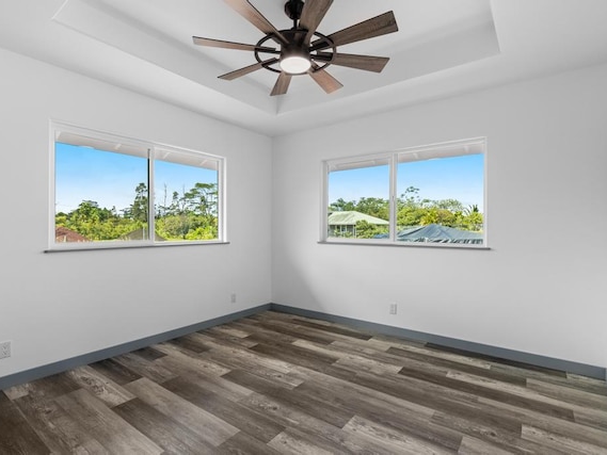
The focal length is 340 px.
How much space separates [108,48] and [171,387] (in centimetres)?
263

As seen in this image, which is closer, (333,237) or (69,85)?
(69,85)

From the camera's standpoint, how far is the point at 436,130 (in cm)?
366

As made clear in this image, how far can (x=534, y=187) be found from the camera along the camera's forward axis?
3.12 metres

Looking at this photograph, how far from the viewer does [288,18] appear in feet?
8.58

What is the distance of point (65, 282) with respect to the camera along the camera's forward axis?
2863 mm

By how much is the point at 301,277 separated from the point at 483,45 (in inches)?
128

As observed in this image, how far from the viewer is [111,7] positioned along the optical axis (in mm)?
2435

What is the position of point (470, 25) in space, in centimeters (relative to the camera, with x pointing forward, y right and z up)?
(273, 131, 159)

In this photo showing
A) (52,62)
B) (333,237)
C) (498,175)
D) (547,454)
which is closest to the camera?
(547,454)

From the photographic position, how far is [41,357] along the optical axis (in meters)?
2.71

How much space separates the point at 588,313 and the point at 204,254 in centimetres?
377

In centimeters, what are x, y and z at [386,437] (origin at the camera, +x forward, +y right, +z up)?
(204, 49, -124)

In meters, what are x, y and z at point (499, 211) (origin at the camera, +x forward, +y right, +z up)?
(3.29, 1.85, 0.15)

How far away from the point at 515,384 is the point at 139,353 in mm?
3316

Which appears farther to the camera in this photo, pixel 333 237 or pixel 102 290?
pixel 333 237

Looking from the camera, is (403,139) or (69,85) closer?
(69,85)

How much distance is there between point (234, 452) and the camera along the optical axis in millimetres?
1885

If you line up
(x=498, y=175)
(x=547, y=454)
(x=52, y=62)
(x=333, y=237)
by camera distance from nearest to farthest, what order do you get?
(x=547, y=454)
(x=52, y=62)
(x=498, y=175)
(x=333, y=237)

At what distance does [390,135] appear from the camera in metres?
3.96

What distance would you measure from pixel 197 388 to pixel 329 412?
40.6 inches

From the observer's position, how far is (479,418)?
2.26m

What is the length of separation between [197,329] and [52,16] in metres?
3.17
